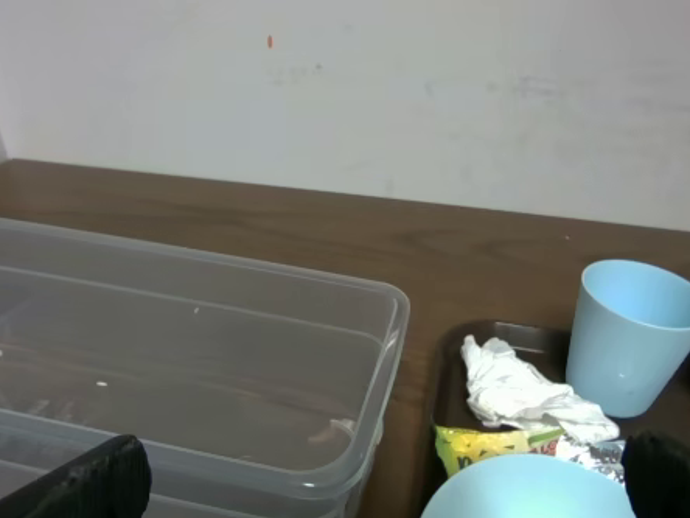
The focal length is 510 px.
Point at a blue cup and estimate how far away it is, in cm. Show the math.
Pixel: (642, 358)
Endpoints: (578, 300), (677, 367)
Apparent size = sqrt((677 - 578)**2 + (367 - 300)**2) = 120 px
Real size ~ 6.9 cm
Distance = focal length * real size / apparent size = 510 * 6.9 / 120 = 29.3 cm
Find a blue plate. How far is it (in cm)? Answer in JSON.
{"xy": [518, 492], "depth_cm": 23.8}
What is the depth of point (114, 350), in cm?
33.2
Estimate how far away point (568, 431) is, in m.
0.283
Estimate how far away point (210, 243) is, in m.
0.495
